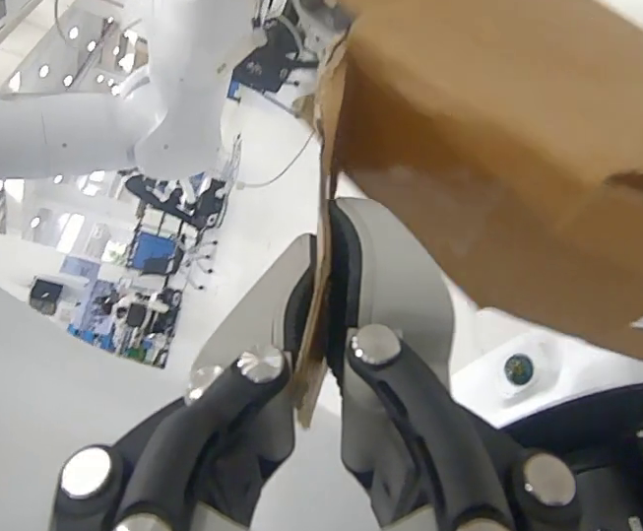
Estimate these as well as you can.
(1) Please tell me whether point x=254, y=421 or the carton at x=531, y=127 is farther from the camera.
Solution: the carton at x=531, y=127
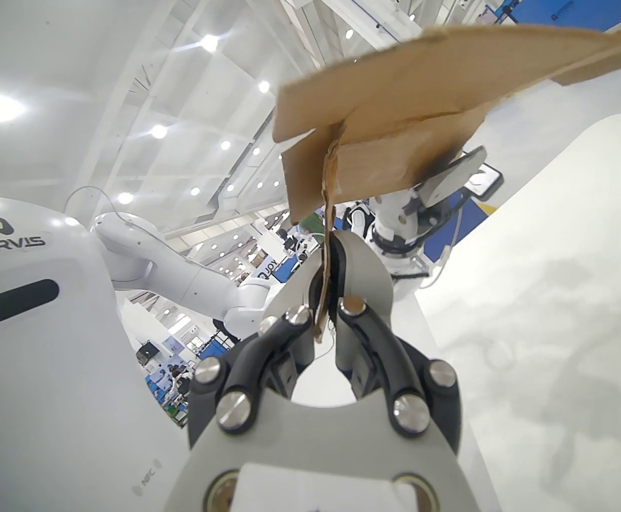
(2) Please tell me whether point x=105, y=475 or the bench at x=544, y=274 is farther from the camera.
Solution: the bench at x=544, y=274
